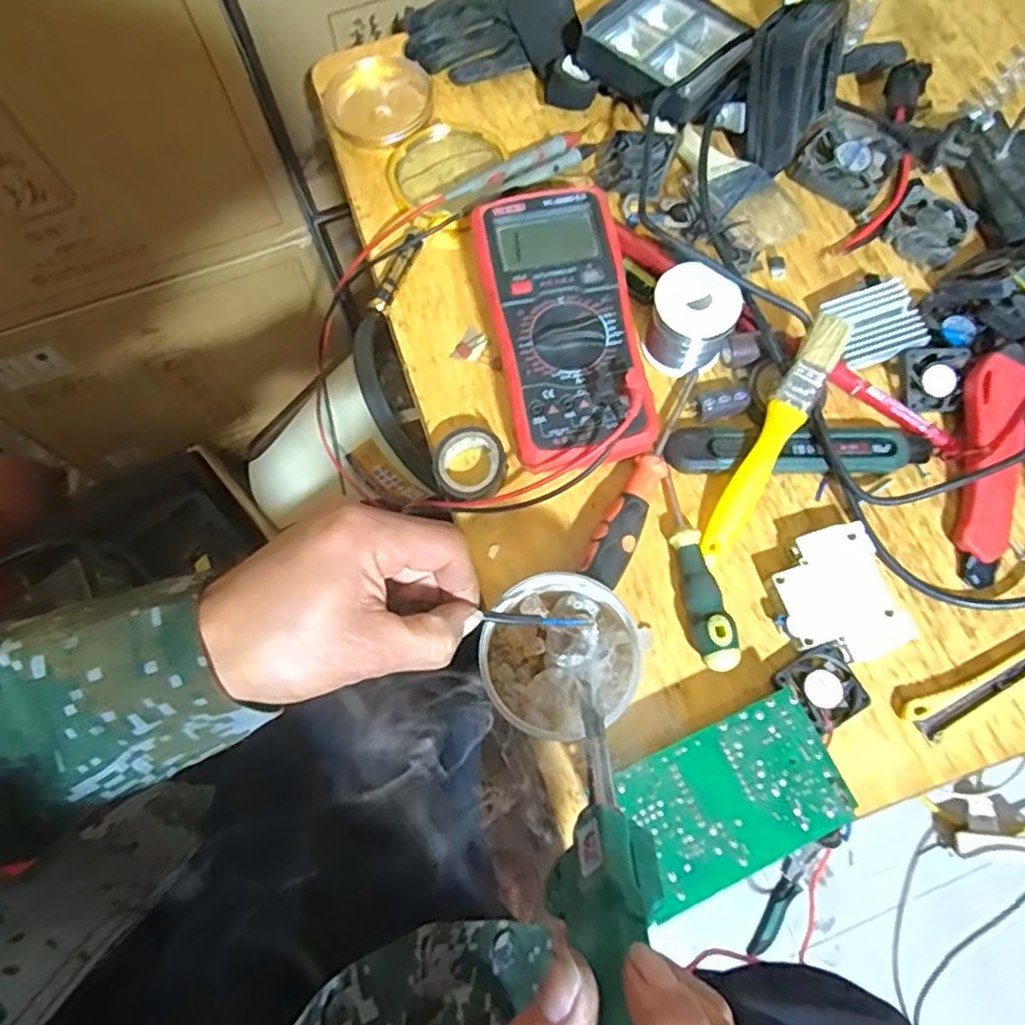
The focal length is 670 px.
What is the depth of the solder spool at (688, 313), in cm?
43.5
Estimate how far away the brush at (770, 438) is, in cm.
41.2
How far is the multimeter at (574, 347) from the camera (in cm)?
43.4
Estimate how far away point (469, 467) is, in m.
0.423
